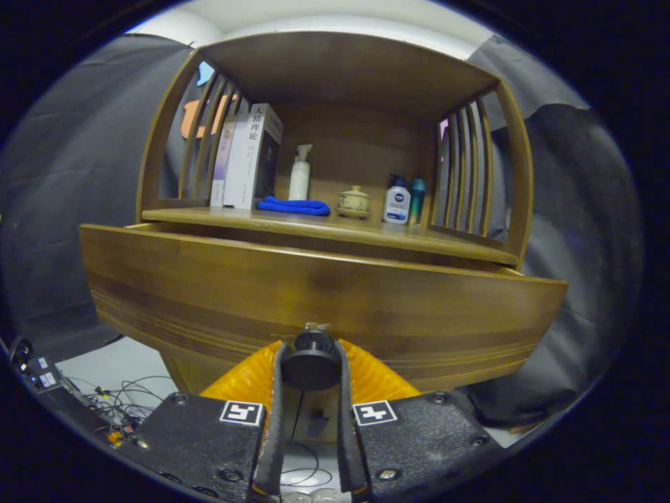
The soft blue cloth at column 294, row 206 nearer to the lens than the white pump bottle at column 299, row 173?
a: Yes
b: No
Answer: a
Range to the blue-green tube at column 417, row 199?
a: 25.3 cm
b: 55.1 cm
Answer: b
Please report the distance between the lens and the lid at column 356, row 192.
a: 26.1 cm
b: 50.0 cm
Answer: b
From where this photo was taken, how far away is the drawer at column 322, row 300?
a: 14.2 cm
b: 45.0 cm
c: 30.7 cm
d: 20.9 cm
Answer: a
What's the range from the camera to pixel column 437, row 286?
a: 14.5 cm
b: 7.4 cm
Answer: a
How far from the camera would you say pixel column 315, row 341 is?
a: 5.8 cm
b: 26.2 cm
c: 12.3 cm
Answer: c
Going by depth from the camera, is pixel column 478, row 327 the nearer one relative to pixel column 362, row 186?
a: Yes
b: No
Answer: a
Tell me the distance from the viewpoint to pixel column 449, row 124.
a: 73.6 cm
b: 225.0 cm
c: 42.1 cm
d: 128.7 cm
Answer: c
